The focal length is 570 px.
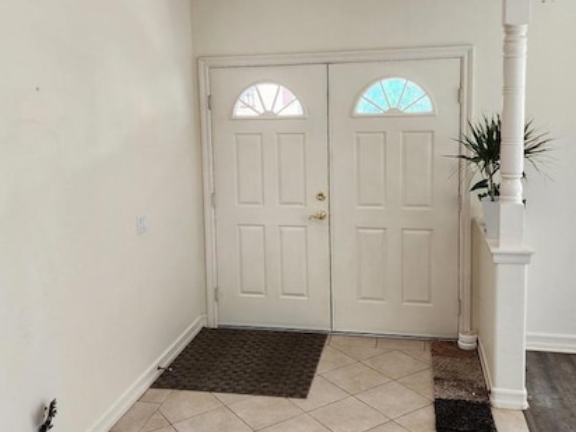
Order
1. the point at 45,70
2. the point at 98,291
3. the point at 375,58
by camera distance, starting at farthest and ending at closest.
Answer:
the point at 375,58, the point at 98,291, the point at 45,70

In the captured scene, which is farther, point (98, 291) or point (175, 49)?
point (175, 49)

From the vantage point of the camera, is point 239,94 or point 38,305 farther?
point 239,94

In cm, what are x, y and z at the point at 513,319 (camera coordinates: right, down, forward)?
(118, 54, 303)

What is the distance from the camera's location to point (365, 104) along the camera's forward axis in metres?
3.86

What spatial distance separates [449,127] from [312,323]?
5.59 ft

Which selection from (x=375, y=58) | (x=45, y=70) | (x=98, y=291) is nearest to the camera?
(x=45, y=70)

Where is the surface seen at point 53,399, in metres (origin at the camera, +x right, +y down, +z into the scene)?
(-1.03, 0.80, 2.58)

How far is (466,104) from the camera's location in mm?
3699

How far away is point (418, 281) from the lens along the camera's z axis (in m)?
4.01

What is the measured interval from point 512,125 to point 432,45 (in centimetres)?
101

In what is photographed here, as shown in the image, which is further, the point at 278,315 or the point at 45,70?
the point at 278,315

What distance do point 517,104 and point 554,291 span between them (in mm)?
1492

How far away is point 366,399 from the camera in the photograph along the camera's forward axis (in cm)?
327

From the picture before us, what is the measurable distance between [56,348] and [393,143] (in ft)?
7.91

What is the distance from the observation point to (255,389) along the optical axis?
11.2 feet

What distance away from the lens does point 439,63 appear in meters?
3.70

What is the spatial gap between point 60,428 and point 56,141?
128cm

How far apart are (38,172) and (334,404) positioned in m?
1.96

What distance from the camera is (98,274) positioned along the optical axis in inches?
115

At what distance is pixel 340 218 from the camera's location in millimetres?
4052

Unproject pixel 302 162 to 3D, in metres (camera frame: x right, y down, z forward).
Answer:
(0.10, -0.38, 4.03)

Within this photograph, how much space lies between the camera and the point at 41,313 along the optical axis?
97.8 inches
